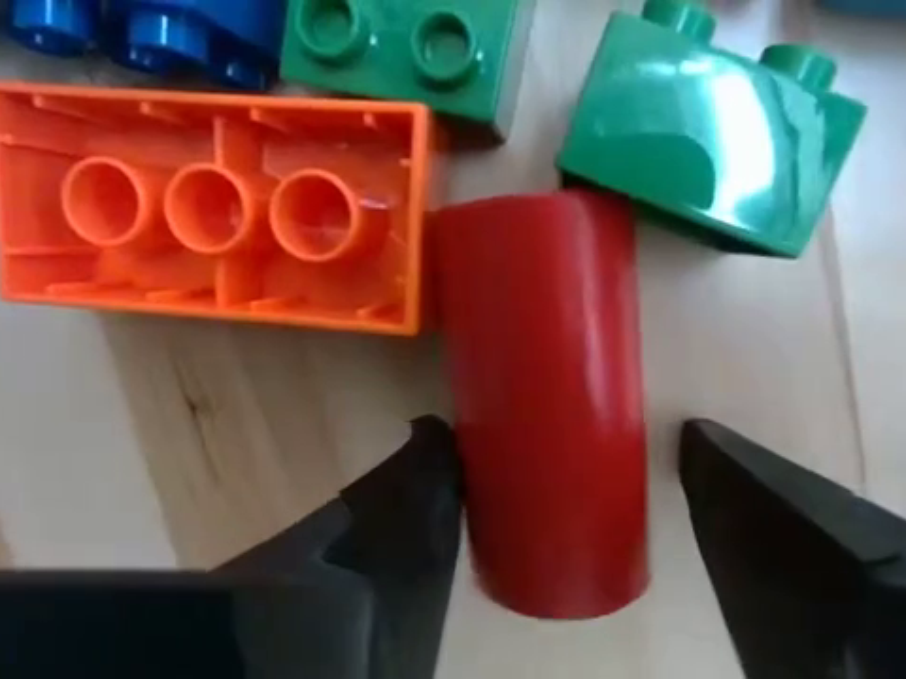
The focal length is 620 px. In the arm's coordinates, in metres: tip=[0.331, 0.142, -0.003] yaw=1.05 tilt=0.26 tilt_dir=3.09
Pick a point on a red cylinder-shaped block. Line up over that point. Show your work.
Red cylinder-shaped block: at (542, 400)
Going straight down, the gripper lands at: (577, 449)
Gap right in the image: about -0.003 m
Gap up in the image: about 0.014 m
Image right, in the arm's axes = (cos(yaw), sin(yaw)) = (cos(1.05), sin(1.05)) = (0.498, 0.867)
Image up, in the arm's axes = (-sin(yaw), cos(yaw)) = (-0.867, 0.498)
Move = gap right * image right + gap up * image up = -0.003 * (0.498, 0.867) + 0.014 * (-0.867, 0.498) = (-0.014, 0.004) m
Target = tip + move = (0.331, 0.142) + (-0.014, 0.004) = (0.317, 0.146) m
Length of the move = sqrt((-0.014)^2 + 0.004^2) = 0.015 m
Already lined up (within 0.02 m)? 0.015 < 0.02, so yes
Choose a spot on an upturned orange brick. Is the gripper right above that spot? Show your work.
Upturned orange brick: at (206, 204)
Going straight down, the gripper lands at: (577, 449)
Gap right in the image: about -0.054 m
Gap up in the image: about 0.042 m
Image right, in the arm's axes = (cos(yaw), sin(yaw)) = (cos(1.05), sin(1.05)) = (0.498, 0.867)
Image up, in the arm's axes = (-sin(yaw), cos(yaw)) = (-0.867, 0.498)
Move = gap right * image right + gap up * image up = -0.054 * (0.498, 0.867) + 0.042 * (-0.867, 0.498) = (-0.063, -0.026) m
Target = tip + move = (0.331, 0.142) + (-0.063, -0.026) = (0.268, 0.116) m
Length of the move = sqrt((-0.063)^2 + (-0.026)^2) = 0.068 m
Lined up (within 0.02 m)? 0.068 >= 0.02, so no
